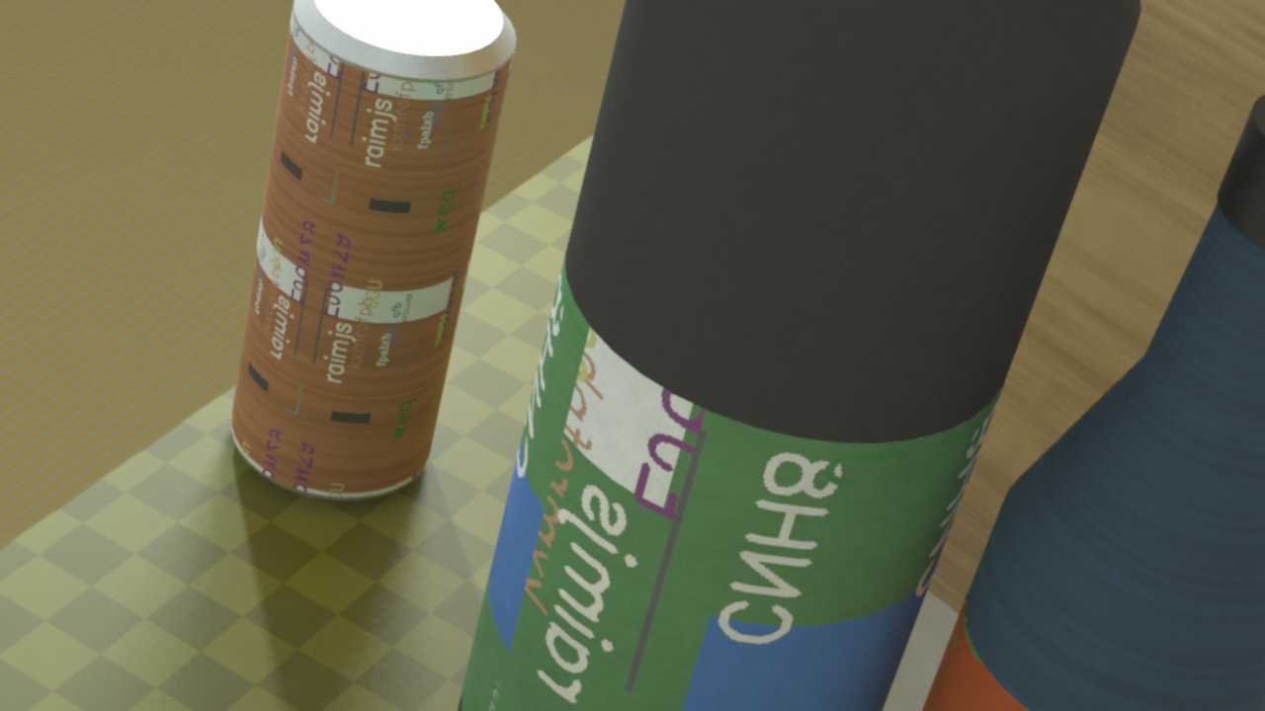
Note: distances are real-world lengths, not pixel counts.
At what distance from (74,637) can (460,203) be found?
0.449 ft

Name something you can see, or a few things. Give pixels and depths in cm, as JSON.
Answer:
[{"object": "can", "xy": [367, 238], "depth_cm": 59.1}]

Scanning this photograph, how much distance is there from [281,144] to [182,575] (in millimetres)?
109

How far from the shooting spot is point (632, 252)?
0.440 m

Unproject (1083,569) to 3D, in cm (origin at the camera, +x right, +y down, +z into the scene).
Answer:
(8.0, 3.8, 44.2)

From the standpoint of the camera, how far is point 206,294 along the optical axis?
223.2 cm

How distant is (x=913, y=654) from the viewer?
25.29 inches

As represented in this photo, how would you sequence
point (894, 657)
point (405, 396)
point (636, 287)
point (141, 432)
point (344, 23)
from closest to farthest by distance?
point (636, 287) → point (894, 657) → point (344, 23) → point (405, 396) → point (141, 432)

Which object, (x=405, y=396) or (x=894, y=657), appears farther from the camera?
(x=405, y=396)

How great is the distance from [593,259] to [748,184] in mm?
46

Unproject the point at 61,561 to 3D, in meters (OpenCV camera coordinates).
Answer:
(-0.139, 0.050, 0.603)

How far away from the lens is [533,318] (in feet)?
2.392

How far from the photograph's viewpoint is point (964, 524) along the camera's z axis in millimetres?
649

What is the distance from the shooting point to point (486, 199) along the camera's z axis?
8.069 ft

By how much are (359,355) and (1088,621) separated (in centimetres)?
23.0

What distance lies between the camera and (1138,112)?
57.3cm

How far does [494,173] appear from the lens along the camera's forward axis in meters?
2.503

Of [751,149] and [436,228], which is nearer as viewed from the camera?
[751,149]
